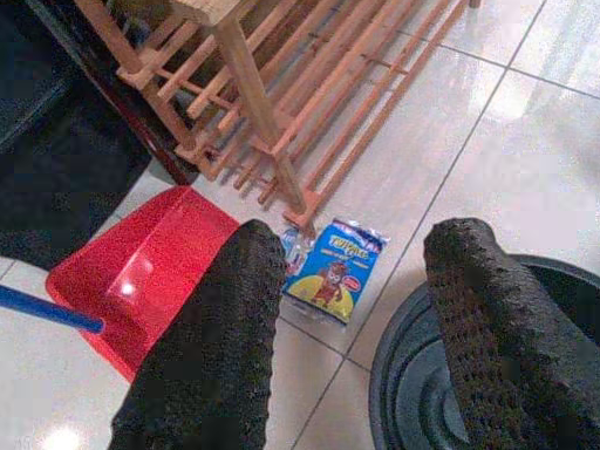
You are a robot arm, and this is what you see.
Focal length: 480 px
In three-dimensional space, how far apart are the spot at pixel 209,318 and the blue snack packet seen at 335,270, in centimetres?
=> Approx. 63.8 cm
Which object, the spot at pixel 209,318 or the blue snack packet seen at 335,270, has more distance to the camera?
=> The blue snack packet seen at 335,270
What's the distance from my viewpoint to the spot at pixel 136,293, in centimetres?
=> Approx. 77.4 cm
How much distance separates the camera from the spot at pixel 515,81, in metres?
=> Approx. 0.807 m
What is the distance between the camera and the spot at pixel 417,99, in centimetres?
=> Approx. 82.9 cm
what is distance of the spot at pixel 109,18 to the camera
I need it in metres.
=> Approx. 0.510 m
